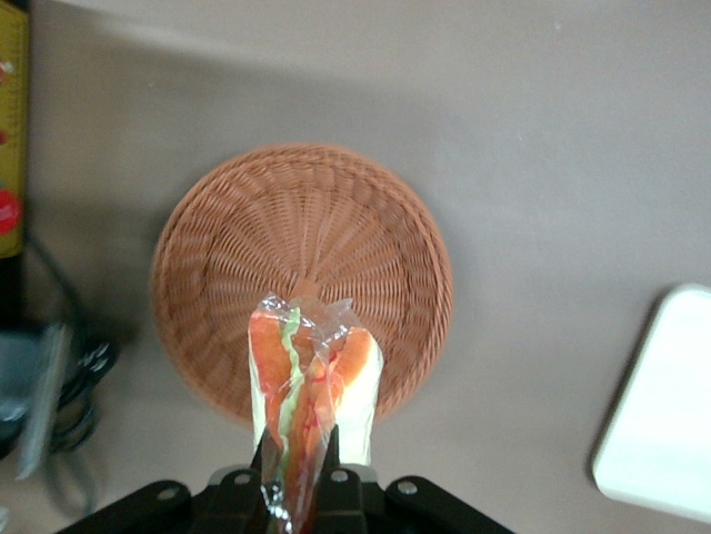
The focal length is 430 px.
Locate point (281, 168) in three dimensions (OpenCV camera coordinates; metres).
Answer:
(-0.071, -0.096, 0.398)

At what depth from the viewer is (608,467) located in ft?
1.674

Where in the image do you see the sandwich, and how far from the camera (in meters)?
[312,379], 0.155 meters

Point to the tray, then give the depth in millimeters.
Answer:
(661, 417), 502 millimeters

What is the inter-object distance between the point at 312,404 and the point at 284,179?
0.993 ft

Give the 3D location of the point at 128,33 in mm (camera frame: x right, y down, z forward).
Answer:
(-224, -232, 416)

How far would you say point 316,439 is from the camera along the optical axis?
13.4 centimetres

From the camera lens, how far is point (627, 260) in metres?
0.470

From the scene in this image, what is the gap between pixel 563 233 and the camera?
1.517 feet

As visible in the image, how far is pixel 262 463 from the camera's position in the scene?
0.125 m

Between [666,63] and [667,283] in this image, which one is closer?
[666,63]

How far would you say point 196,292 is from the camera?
0.435 meters

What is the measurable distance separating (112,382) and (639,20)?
66.8 cm

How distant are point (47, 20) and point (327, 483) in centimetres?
51.1

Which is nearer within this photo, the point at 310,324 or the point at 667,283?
the point at 310,324

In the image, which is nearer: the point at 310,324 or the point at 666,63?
the point at 310,324

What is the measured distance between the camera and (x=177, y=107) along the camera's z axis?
42.8 centimetres

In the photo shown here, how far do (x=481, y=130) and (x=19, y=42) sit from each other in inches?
17.49

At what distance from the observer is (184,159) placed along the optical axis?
0.437 meters

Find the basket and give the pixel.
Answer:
(301, 238)
